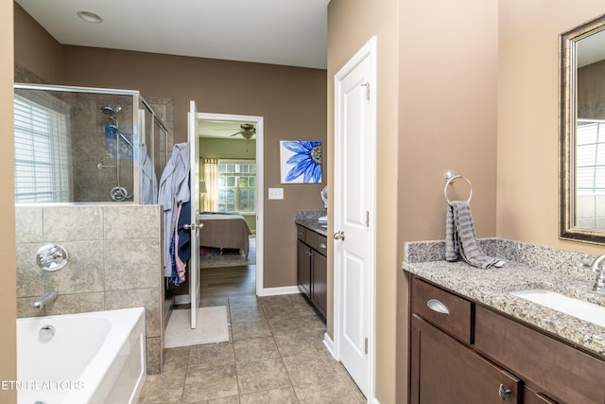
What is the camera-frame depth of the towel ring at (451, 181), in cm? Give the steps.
Edge pixels: (450, 172), (450, 205)
True size across the view: about 16.7 cm
Apparent size = 205 - 172 = 33 px
Focal length: about 310 px
Depth = focal length * true size / apparent size = 310 * 16.7 / 33 = 156.9 cm
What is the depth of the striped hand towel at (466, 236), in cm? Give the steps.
Edge pixels: (449, 202), (488, 268)
True size across the view: about 36.6 cm
Apparent size = sqrt((488 - 449)^2 + (268 - 202)^2) = 77 px
Depth = focal length * true size / apparent size = 310 * 36.6 / 77 = 147.4 cm
